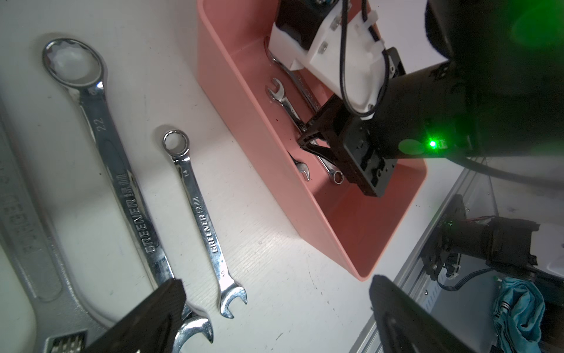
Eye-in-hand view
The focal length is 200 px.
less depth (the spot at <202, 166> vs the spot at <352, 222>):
spot at <202, 166>
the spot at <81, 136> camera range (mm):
144
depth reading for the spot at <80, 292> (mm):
142
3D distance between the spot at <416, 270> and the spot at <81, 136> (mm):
501
